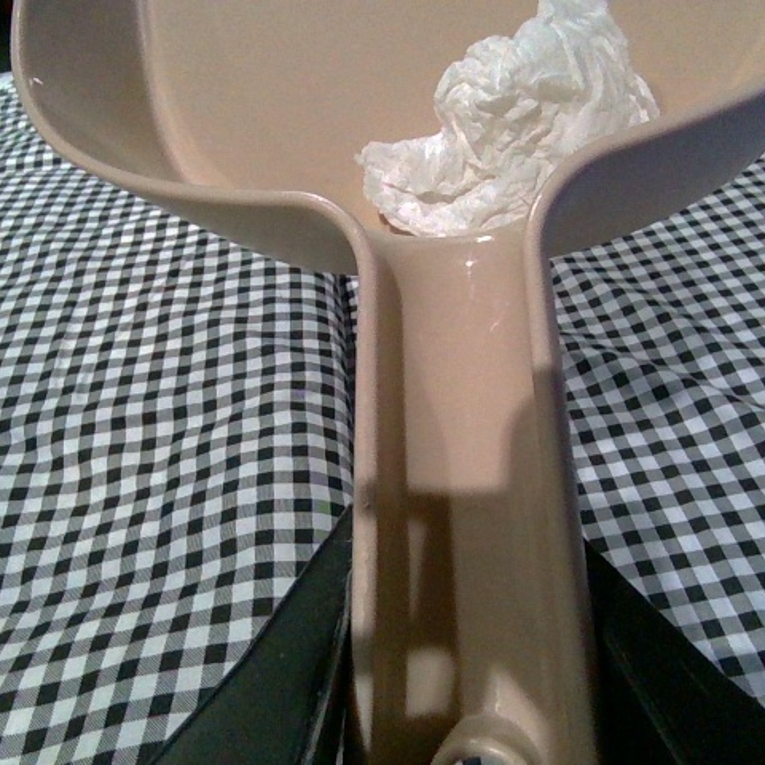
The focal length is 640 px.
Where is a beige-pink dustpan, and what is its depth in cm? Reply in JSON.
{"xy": [236, 94], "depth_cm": 20.3}
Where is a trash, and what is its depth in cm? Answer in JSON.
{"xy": [517, 120], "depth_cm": 15.7}
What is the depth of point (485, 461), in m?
0.09
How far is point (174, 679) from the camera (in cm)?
29.4
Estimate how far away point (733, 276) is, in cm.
54.0
